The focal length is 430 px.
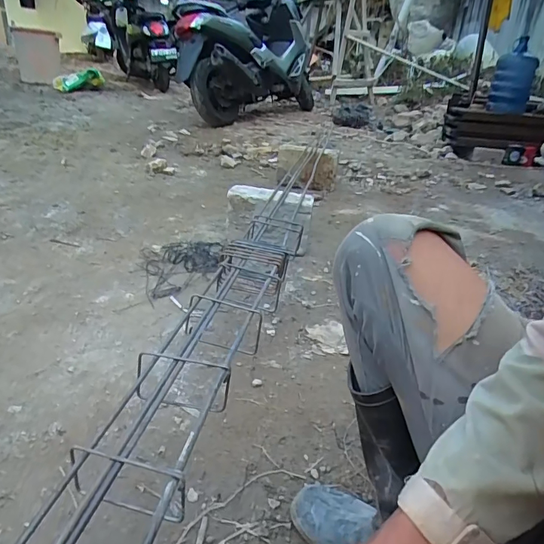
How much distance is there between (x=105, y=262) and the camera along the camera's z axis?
4.500 feet

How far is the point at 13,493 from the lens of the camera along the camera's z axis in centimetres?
67.6

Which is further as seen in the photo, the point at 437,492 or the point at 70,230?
the point at 70,230

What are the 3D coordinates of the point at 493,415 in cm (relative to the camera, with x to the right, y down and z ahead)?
(16.7, 10.8, 32.6)

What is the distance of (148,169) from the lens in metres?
2.296

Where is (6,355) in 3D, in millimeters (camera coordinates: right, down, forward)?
(-583, 184, 949)

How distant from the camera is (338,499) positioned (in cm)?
65.7

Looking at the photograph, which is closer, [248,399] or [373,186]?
[248,399]

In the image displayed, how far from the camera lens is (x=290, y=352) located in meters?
1.038

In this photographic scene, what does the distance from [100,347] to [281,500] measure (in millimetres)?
540

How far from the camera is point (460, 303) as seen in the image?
0.425 m

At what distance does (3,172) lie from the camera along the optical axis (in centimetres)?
217.8

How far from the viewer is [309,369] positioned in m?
0.989

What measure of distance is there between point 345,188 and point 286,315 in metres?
1.380

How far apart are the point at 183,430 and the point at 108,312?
0.467 meters

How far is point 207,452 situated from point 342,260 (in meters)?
0.471

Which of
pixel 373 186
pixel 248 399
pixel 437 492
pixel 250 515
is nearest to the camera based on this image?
pixel 437 492

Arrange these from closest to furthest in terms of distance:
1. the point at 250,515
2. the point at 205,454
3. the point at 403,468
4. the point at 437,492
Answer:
the point at 437,492 < the point at 403,468 < the point at 250,515 < the point at 205,454

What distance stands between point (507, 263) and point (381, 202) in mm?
764

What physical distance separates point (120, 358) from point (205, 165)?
1755 mm

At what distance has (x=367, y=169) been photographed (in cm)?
268.8

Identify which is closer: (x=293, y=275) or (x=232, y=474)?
(x=232, y=474)

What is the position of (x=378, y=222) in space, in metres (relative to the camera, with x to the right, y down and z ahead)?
(0.114, -0.053, 0.461)
